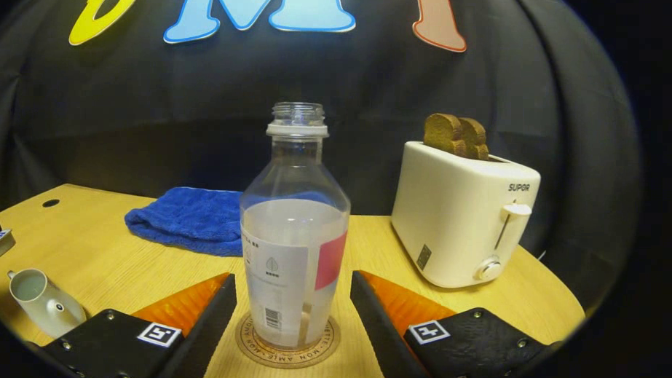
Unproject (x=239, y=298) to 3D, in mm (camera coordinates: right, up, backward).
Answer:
(-90, -126, -190)

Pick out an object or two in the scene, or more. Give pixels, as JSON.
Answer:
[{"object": "small white teapot", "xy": [42, 303]}, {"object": "clear plastic water bottle", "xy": [295, 230]}, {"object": "round coaster", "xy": [288, 357]}]

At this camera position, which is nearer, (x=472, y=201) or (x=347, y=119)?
(x=472, y=201)

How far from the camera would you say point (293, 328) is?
115 mm

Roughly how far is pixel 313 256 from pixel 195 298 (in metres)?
0.074

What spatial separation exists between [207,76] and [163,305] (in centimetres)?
38.6

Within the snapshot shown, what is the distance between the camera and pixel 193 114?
1.062ft

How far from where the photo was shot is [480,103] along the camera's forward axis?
397 mm

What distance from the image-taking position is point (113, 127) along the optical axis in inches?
11.59

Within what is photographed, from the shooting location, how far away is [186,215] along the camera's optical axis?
0.277 m

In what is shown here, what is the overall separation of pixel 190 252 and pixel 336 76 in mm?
375

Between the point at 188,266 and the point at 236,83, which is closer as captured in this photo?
the point at 188,266

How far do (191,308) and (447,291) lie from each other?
0.259 m

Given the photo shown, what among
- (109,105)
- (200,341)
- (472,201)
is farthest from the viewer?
(109,105)

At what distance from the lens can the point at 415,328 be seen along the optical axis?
0.251ft

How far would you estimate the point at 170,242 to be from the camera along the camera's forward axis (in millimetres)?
241

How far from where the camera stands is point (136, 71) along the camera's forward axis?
262mm

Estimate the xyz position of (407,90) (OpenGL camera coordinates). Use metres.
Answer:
(0.137, 0.195, -0.369)
